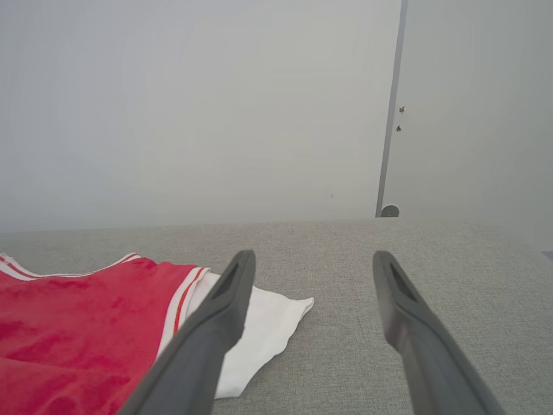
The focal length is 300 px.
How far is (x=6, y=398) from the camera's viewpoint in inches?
7.13

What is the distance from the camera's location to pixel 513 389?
0.663 feet

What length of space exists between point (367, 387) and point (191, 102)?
0.494m

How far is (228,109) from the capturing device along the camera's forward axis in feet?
1.768

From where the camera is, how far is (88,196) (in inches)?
24.66

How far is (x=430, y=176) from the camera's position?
641mm

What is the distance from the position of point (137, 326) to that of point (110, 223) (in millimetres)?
459

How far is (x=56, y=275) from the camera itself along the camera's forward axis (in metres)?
0.341

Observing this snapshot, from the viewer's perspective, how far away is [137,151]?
1.902 feet

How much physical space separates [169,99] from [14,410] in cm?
46.5

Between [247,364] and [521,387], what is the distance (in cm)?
20.7

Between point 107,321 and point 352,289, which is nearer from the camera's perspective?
point 107,321

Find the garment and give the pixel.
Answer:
[44, 316]

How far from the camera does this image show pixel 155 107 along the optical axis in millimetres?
539

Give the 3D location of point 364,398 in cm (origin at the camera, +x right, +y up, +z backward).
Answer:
(6.2, -13.6, -20.7)

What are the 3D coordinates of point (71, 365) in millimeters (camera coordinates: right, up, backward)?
(-147, -113, -227)

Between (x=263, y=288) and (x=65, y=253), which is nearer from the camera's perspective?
(x=263, y=288)
